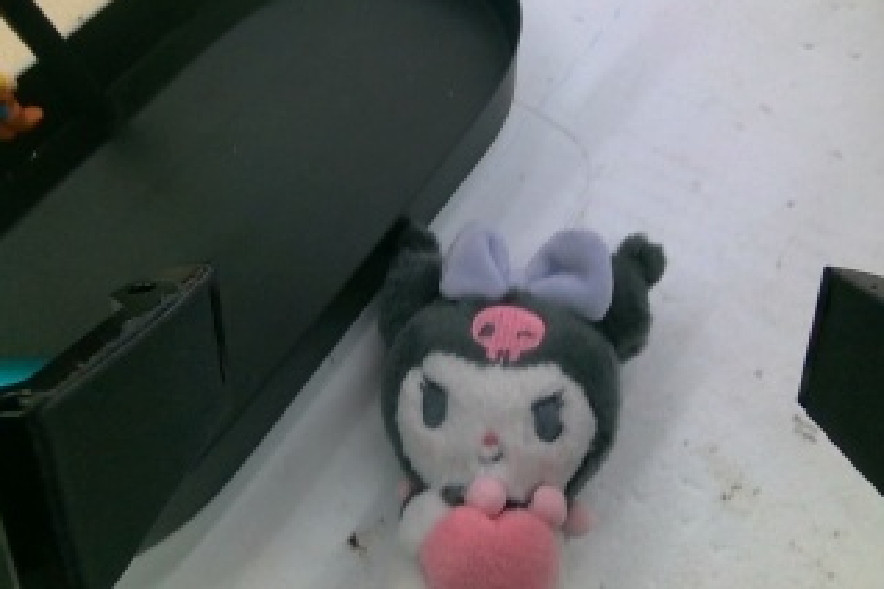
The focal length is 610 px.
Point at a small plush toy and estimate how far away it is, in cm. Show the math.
Position in the image: (512, 340)
Opposite edges: (382, 406), (615, 412)
Span in pixels = √((615 − 382)² + (412 − 406)²) = 233 px
Physical span ≈ 6.1 cm
Distance = focal length × physical span / span in pixels = 610 × 6.1 / 233 = 16.0 cm
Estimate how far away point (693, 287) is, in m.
0.21
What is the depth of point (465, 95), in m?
0.25
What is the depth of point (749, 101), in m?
0.25
